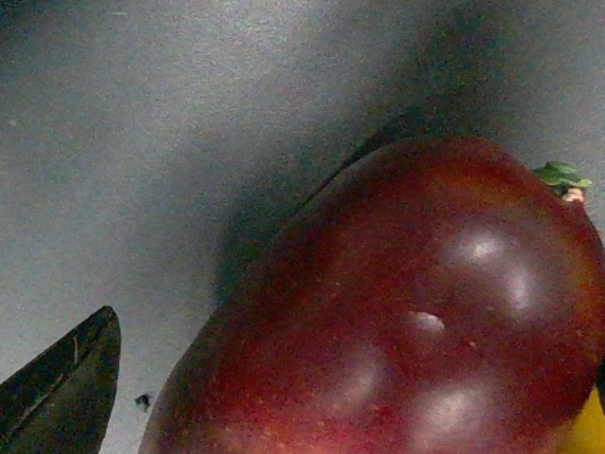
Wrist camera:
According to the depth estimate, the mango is 82 millimetres from the camera.
